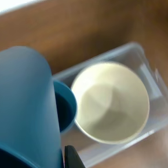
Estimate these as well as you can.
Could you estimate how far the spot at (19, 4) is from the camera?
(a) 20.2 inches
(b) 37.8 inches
(a) 20.2 inches
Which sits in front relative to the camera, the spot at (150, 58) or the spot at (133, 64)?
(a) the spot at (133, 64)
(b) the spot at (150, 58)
(a) the spot at (133, 64)
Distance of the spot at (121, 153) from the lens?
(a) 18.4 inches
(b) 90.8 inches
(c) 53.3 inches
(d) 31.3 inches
(a) 18.4 inches
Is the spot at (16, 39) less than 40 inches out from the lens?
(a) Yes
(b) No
(a) Yes
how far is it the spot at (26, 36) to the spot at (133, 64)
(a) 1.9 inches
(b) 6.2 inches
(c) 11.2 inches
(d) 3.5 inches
(c) 11.2 inches
